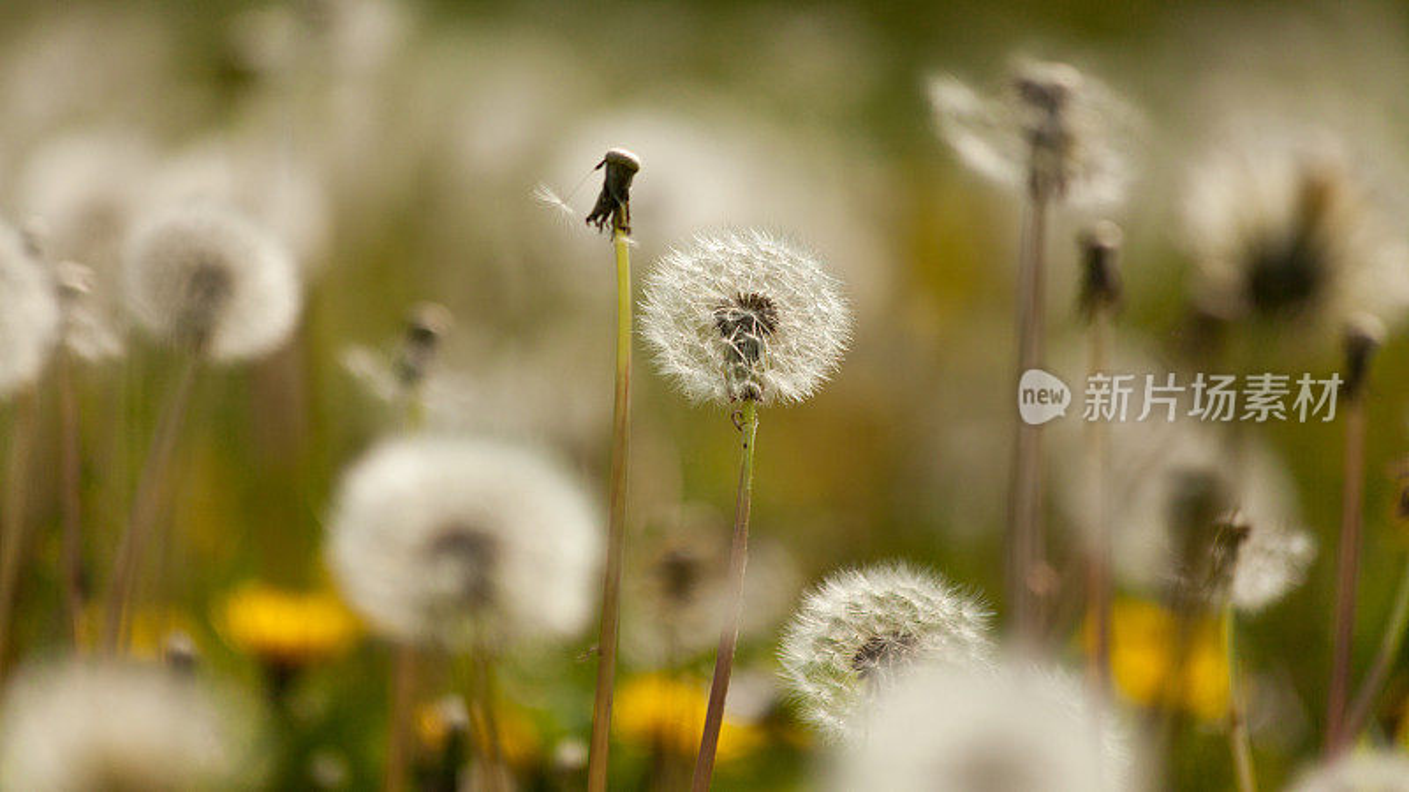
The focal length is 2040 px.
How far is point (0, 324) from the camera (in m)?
0.388
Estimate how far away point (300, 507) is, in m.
0.594
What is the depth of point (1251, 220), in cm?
43.4
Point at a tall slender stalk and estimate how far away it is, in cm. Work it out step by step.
Location: (1029, 433)
Opposite edges: (1025, 638), (1036, 187)
Apparent span = √((1036 - 1025)² + (638 - 187)²) = 451 px
True span ≈ 8.6 cm
Depth = focal length · true span / apparent span = 2040 · 8.6 / 451 = 38.9 cm
